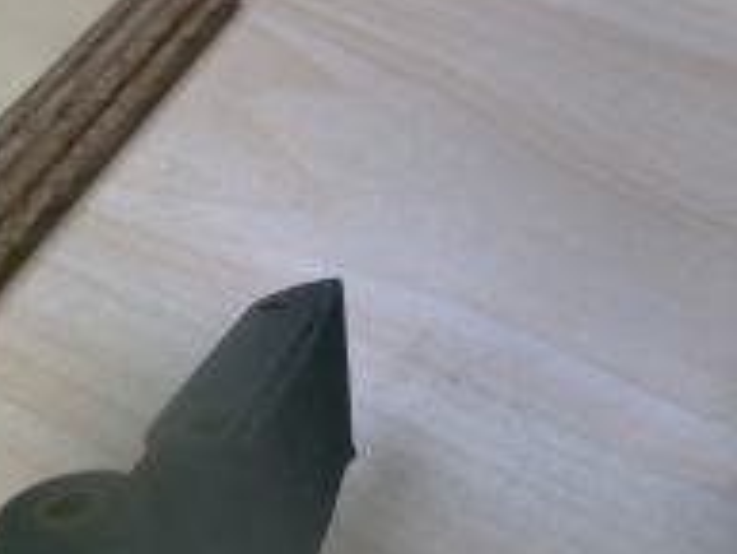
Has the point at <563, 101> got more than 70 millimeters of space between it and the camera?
yes

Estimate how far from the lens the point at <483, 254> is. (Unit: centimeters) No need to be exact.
13 centimeters

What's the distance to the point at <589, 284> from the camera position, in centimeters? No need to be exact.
12 centimeters

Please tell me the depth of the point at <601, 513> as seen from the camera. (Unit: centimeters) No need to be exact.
10 centimeters

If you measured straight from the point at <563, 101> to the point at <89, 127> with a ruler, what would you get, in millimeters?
80 millimeters

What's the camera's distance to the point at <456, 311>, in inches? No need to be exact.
5 inches

